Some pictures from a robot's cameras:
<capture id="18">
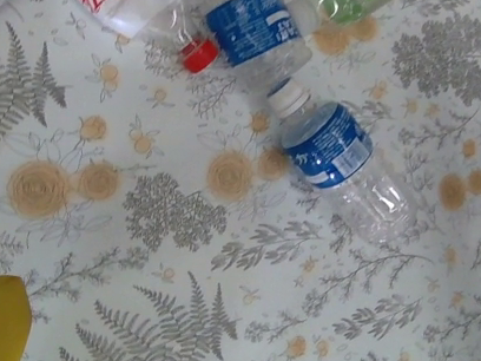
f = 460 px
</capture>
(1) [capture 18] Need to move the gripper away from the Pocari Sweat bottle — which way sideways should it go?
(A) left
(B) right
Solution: A
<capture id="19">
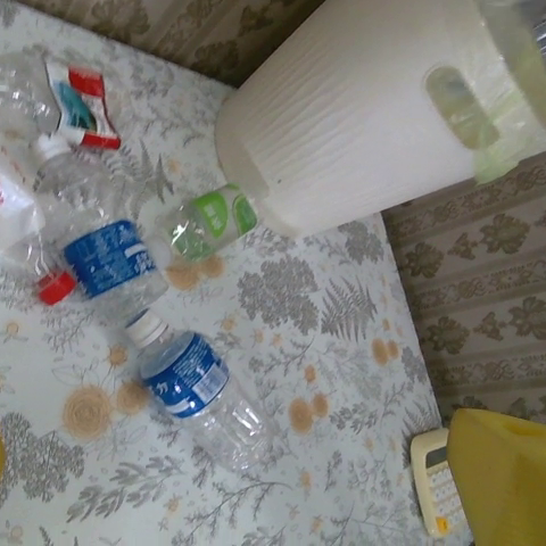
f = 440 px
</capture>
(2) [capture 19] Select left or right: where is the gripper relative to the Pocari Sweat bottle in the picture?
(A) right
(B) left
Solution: A
